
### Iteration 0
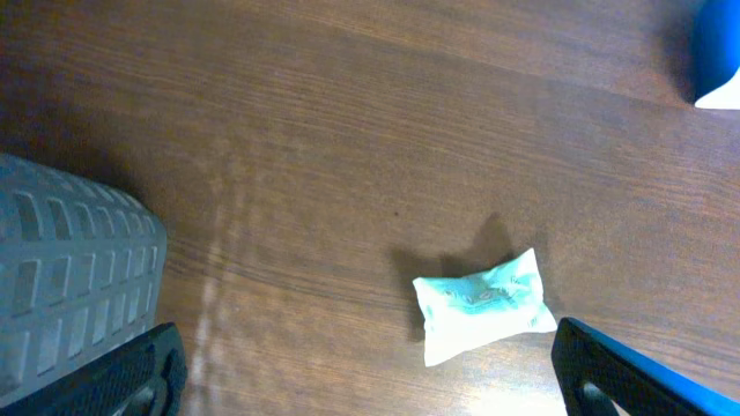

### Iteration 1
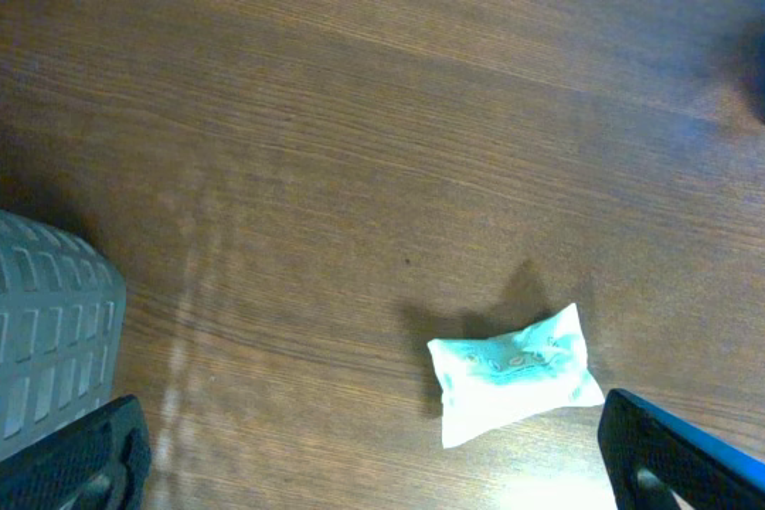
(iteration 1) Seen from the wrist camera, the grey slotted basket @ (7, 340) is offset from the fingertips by 17.4 centimetres to the left.

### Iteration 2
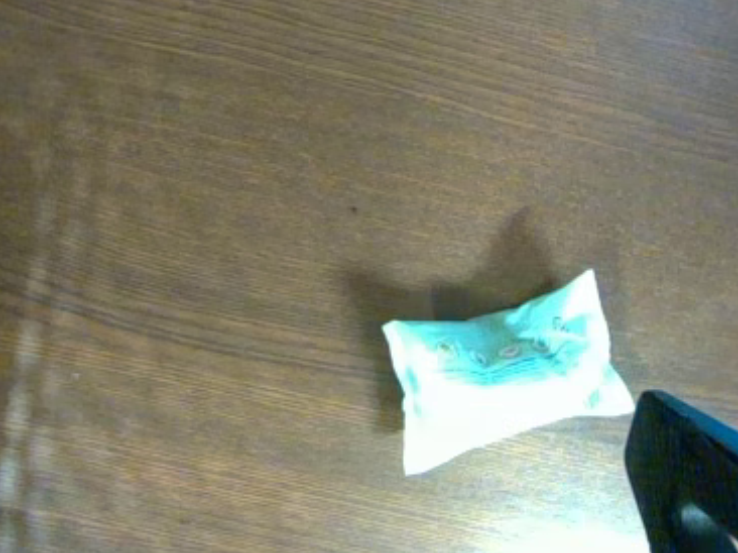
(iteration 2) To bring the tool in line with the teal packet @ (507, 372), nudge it right.
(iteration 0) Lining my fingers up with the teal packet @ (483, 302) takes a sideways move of 10.3 centimetres to the right.
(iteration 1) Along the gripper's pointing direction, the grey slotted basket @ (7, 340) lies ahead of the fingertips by 10.5 centimetres.
